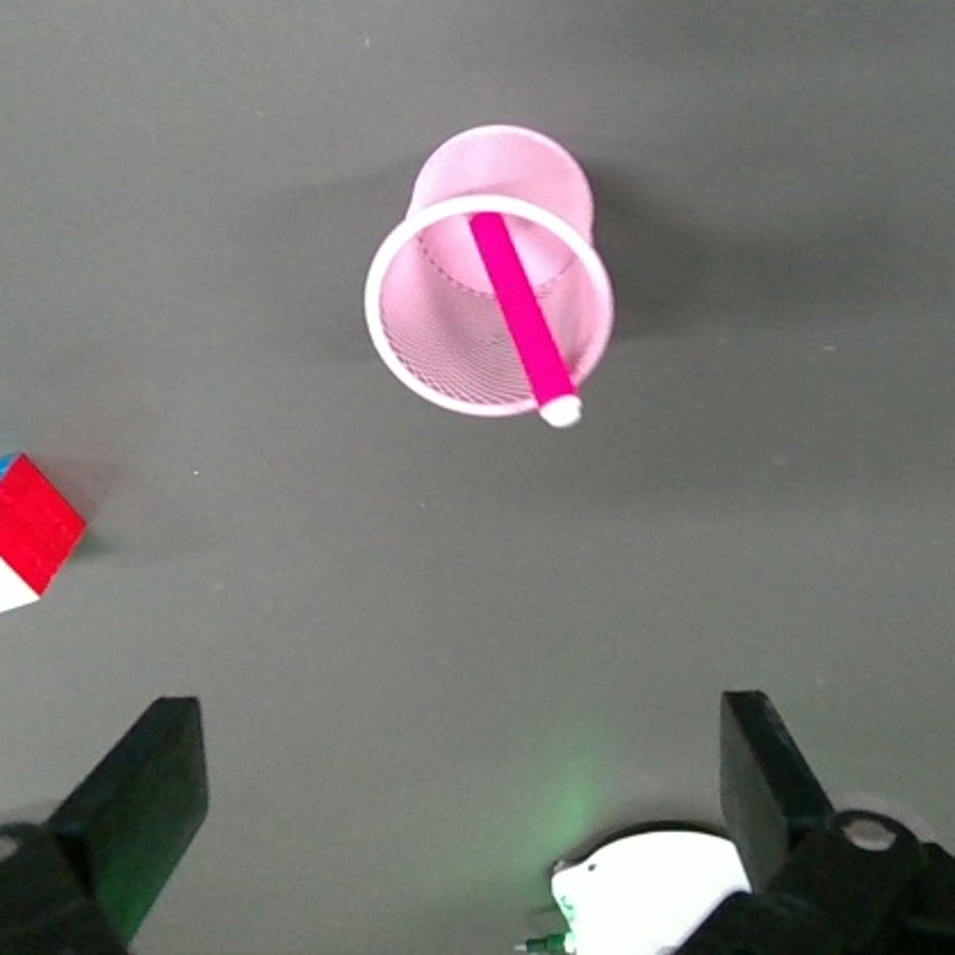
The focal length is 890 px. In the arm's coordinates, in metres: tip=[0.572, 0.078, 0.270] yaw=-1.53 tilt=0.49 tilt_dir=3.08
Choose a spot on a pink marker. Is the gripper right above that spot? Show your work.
Pink marker: at (539, 349)
Where the gripper would land: (520, 294)
Offset right in the picture ≈ 0.007 m
Offset up in the picture ≈ -0.015 m
Picture right, in the arm's axes = (cos(yaw), sin(yaw)) = (cos(-1.53), sin(-1.53)) = (0.041, -0.999)
Picture up, in the arm's axes = (-sin(yaw), cos(yaw)) = (0.999, 0.041)
Move = offset right · picture right + offset up · picture up = 0.007 · (0.041, -0.999) + (-0.015) · (0.999, 0.041) = (-0.015, -0.008) m
Target = tip + move = (0.572, 0.078) + (-0.015, -0.008) = (0.557, 0.070) m
Distance to move = √((-0.015)² + (-0.008)²) = 0.017 m
Lined up (within 0.02 m)? 0.017 < 0.02, so yes
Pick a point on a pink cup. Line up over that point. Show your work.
Pink cup: at (436, 322)
Where the gripper would land: (520, 294)
Offset right in the picture ≈ -0.038 m
Offset up in the picture ≈ -0.030 m
Picture right, in the arm's axes = (cos(yaw), sin(yaw)) = (cos(-1.53), sin(-1.53)) = (0.041, -0.999)
Picture up, in the arm's axes = (-sin(yaw), cos(yaw)) = (0.999, 0.041)
Move = offset right · picture right + offset up · picture up = -0.038 · (0.041, -0.999) + (-0.030) · (0.999, 0.041) = (-0.032, 0.037) m
Target = tip + move = (0.572, 0.078) + (-0.032, 0.037) = (0.540, 0.115) m
Distance to move = √((-0.032)² + 0.037²) = 0.049 m
Already lined up (within 0.02 m)? 0.049 ≥ 0.02, so no
